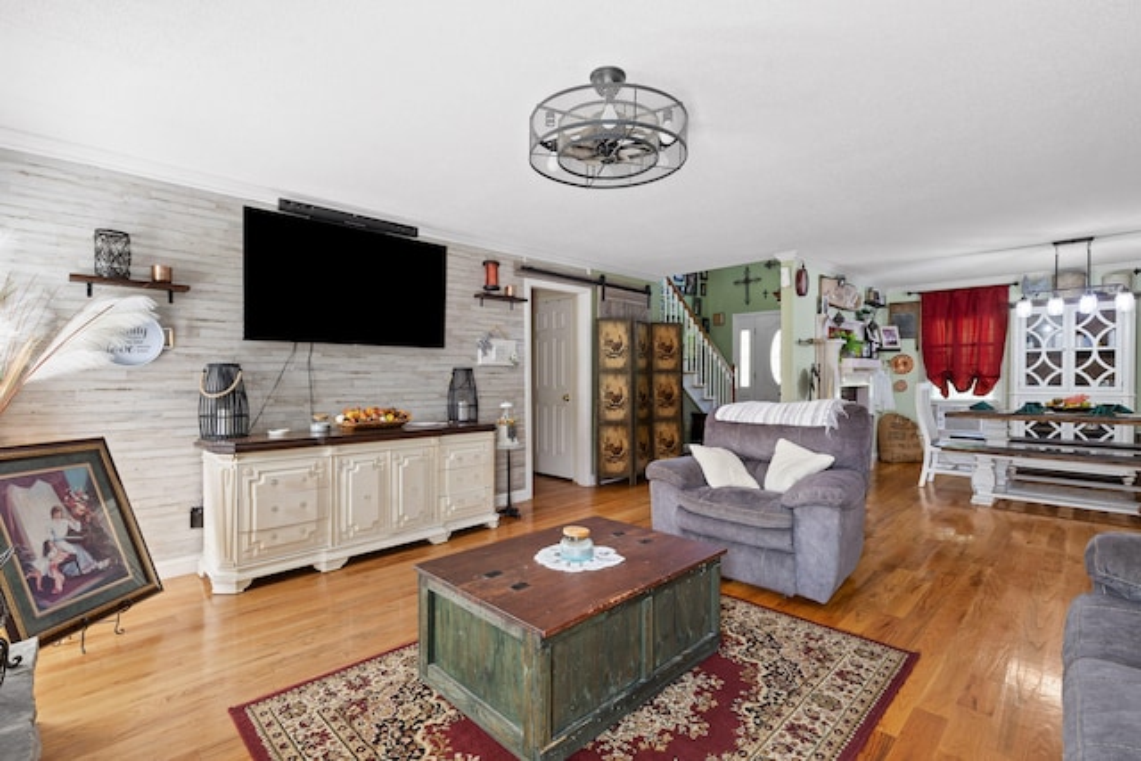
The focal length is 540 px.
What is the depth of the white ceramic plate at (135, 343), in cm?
310.7
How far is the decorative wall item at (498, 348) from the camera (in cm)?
498.0
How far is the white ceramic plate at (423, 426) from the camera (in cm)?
410.5
